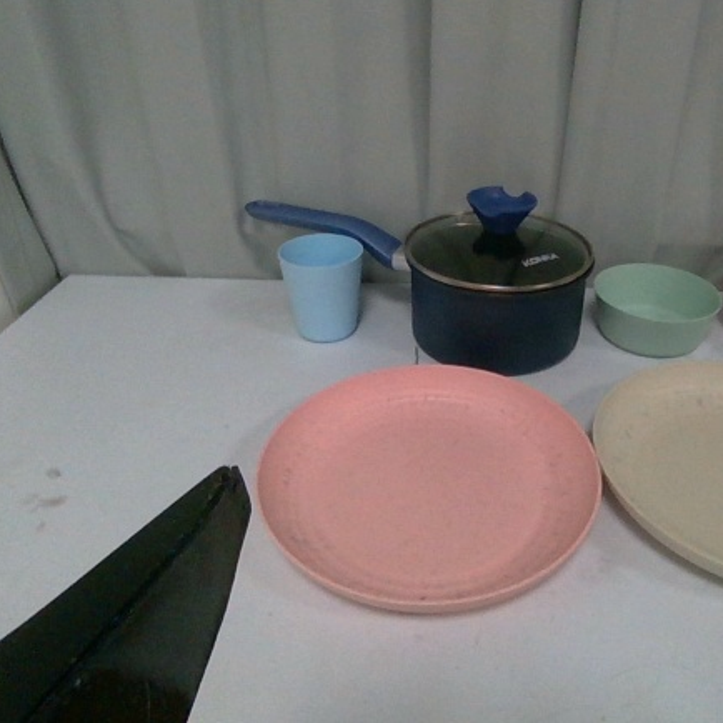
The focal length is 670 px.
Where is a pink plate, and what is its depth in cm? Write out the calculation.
Location: (427, 480)
Endpoints: (257, 488), (600, 488)
Span in the image = 600 - 257 = 343 px
Physical span ≈ 22.2 cm
Distance = focal length * physical span / span in the image = 670 * 22.2 / 343 = 43.4 cm
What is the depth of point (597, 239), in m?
0.690
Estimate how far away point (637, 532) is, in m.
0.432
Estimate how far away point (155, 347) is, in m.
0.625
